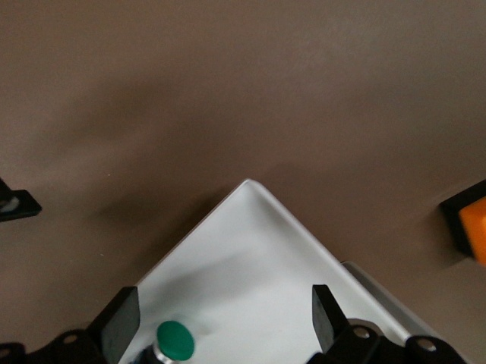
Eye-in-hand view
Q: Quick check: fingertips to the green button at <175, 337>, along the approach axis, how far? (Unit: inches) No need to be exact. Tell me briefly.
A: Still 4 inches.
Q: So how far away from us is the metal bolt at <426, 344> in this picture? (Unit: inches) No need to be exact. Tell me briefly.
A: 4 inches from the camera.
Q: The green button at <175, 337>: left or right of the hand? Tell me briefly.
A: Left, as far as I can tell.
Q: Determine if the metal bolt at <426, 344> is positioned left of the end effector. (yes/no)
A: No.
Q: Where does the green button at <175, 337> lie vertically with respect to the gripper's line of approach, according to the wrist camera? (Unit: inches) No need to be exact. Tell me briefly.
A: Move 4 inches down.
